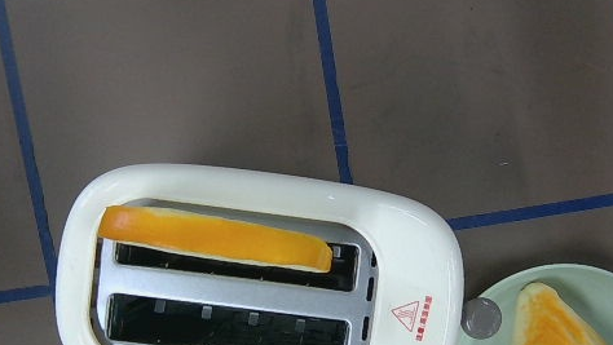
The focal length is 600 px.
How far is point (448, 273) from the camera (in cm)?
32.5
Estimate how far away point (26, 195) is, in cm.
47.4
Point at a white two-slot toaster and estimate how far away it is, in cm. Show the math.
Position in the image: (354, 340)
Opposite edges: (59, 267), (459, 314)
Span in the image = √((459 − 59)² + (314 − 267)²) = 403 px
Actual span ≈ 21.8 cm
Depth = focal length × actual span ÷ span in the image = 600 × 21.8 ÷ 403 = 32.5 cm
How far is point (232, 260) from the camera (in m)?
0.25
